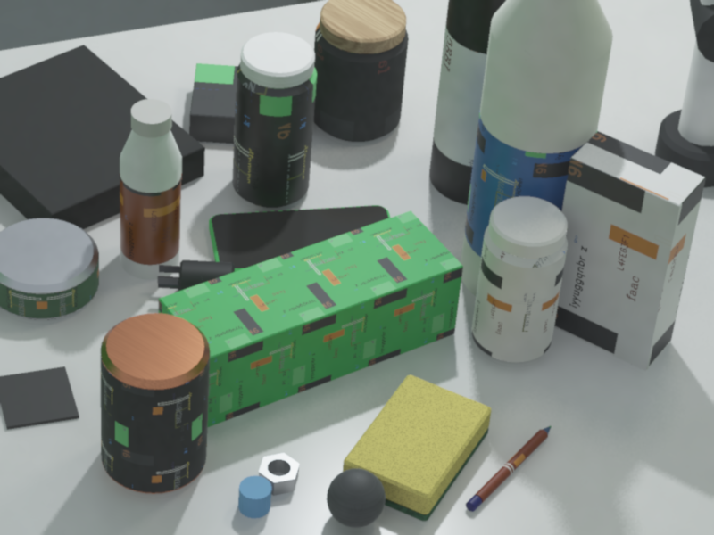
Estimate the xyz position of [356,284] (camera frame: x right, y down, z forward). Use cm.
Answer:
(0.0, 1.3, 169.8)

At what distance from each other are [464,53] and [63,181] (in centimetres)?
32.9

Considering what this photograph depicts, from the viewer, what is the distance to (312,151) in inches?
75.81

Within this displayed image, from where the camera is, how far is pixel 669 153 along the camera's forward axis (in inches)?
75.33

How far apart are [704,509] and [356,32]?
49.2 centimetres

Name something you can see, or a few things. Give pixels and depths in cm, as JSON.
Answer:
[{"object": "jar", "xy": [274, 119], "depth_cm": 180.1}, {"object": "sponge", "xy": [420, 444], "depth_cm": 164.1}]

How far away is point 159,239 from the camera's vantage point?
176.7cm

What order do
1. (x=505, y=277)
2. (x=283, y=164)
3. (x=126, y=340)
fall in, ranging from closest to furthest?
(x=126, y=340) → (x=505, y=277) → (x=283, y=164)

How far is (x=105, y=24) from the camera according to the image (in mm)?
3457

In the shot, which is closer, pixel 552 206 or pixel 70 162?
pixel 552 206

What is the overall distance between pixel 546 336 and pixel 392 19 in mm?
317

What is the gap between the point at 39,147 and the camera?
185.7 centimetres

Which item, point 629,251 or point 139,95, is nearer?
point 629,251

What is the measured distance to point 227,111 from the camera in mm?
1912

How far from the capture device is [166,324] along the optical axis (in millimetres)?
1594

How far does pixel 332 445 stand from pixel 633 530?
0.222 m

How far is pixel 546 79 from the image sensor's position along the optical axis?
1648 millimetres

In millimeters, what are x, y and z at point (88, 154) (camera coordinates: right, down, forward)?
(-213, -90, 1854)
